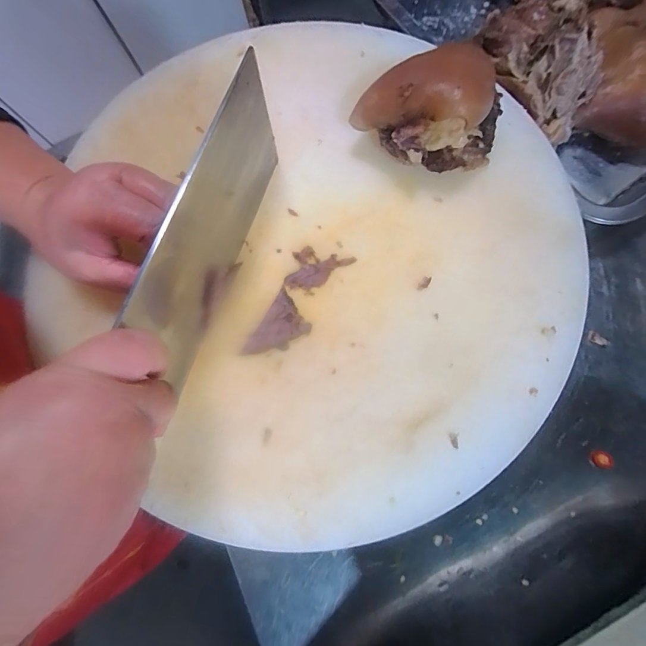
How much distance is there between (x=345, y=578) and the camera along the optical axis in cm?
26.3

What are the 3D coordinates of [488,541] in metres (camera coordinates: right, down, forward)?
(0.122, 0.162, 0.265)

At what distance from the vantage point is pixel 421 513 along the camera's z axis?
0.666ft

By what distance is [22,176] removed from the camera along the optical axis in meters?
0.217

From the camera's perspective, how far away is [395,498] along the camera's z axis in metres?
0.205

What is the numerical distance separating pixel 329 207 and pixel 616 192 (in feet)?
0.881

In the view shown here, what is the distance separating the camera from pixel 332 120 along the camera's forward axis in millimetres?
266

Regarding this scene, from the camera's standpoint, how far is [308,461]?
211mm

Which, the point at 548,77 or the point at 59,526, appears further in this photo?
the point at 548,77

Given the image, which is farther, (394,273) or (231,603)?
(231,603)

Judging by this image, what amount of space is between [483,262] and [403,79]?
0.400ft

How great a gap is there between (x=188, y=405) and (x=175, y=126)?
212mm

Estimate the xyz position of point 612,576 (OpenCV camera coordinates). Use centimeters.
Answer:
(20.4, 17.8, 25.2)

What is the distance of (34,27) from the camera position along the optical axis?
942mm

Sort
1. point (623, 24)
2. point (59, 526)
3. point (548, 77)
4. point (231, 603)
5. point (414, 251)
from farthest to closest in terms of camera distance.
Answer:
point (231, 603) > point (623, 24) > point (548, 77) > point (414, 251) > point (59, 526)

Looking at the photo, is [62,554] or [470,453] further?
[470,453]

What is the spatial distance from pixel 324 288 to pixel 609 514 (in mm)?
267

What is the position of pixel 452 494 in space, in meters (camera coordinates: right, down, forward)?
(0.074, 0.097, 0.204)

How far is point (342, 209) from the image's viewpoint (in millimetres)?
251

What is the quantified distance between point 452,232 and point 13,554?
0.255 meters

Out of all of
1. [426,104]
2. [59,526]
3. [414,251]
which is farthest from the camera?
[414,251]

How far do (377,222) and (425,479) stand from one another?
16.6 cm

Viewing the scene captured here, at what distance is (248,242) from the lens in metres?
0.249
